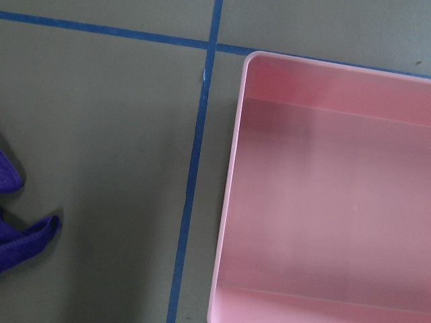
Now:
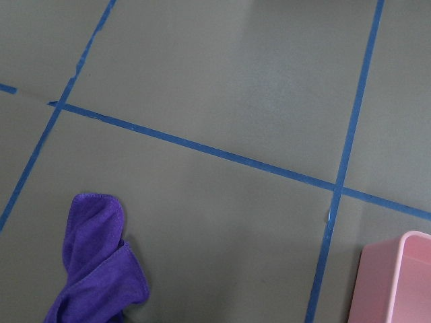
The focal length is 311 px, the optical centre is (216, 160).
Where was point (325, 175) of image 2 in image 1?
[198, 33]
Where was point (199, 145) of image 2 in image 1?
[55, 20]
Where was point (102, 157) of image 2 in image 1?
out of view
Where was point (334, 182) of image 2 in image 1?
[207, 39]
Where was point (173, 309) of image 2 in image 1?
[52, 194]
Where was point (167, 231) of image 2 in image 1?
[33, 117]
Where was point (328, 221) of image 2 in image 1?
[204, 80]
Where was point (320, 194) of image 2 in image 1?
[193, 55]
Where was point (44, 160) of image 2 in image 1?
out of view
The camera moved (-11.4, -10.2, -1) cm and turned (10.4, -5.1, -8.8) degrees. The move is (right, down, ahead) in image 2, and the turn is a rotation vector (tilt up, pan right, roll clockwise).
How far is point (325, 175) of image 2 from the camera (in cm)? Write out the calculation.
In image 1: (198, 33)
Lens distortion: small
With the camera's turn undone = (198, 33) rotated by (-10.4, 5.1, 8.8) degrees = (240, 96)
Parallax in x = 240 - 325 = -85 px
Pixels from centre = 240 - 216 = 24 px
Depth = (focal length * move right - pixels from centre * move ahead) / parallax = (311 * (-11.4) - 24 * (-1)) / (-85) = (-3545.4 - (-24)) / (-85) = -3521.4 / (-85) = 41.4 cm
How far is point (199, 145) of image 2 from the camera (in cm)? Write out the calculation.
In image 1: (55, 20)
Lens distortion: small
With the camera's turn undone = (55, 20) rotated by (-10.4, 5.1, 8.8) degrees = (114, 69)
Parallax in x = 114 - 199 = -85 px
Pixels from centre = 114 - 216 = -102 px
Depth = (focal length * move right - pixels from centre * move ahead) / parallax = (311 * (-11.4) - (-102) * (-1)) / (-85) = (-3545.4 - 102) / (-85) = -3647.4 / (-85) = 42.9 cm
